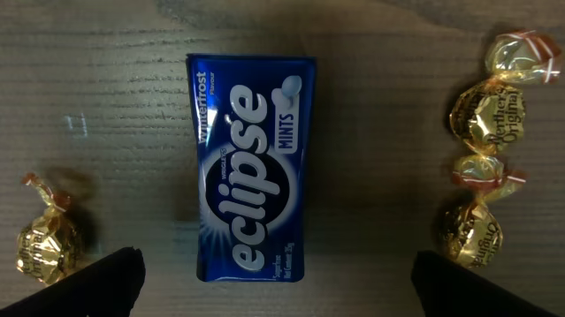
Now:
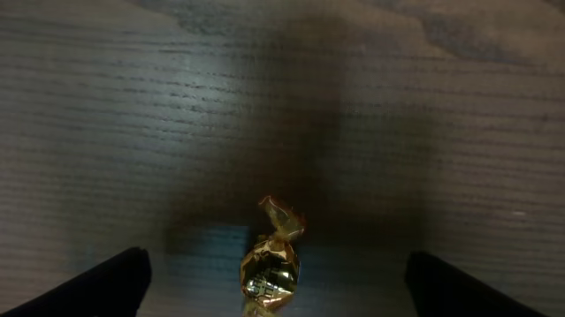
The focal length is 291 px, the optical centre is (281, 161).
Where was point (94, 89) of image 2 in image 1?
out of view
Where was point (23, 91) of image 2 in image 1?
out of view
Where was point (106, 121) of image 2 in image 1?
out of view
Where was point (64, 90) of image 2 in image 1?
out of view
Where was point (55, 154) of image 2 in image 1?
out of view
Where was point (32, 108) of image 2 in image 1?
out of view
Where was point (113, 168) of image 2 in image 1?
out of view
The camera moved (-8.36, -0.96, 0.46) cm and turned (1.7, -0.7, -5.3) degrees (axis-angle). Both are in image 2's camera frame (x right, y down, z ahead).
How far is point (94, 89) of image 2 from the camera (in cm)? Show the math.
Match in image 1: out of view, so can't triangulate
Estimated depth ≈ 10.0 cm
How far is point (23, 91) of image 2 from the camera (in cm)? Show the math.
Match in image 1: out of view, so can't triangulate
Estimated depth ≈ 10.0 cm
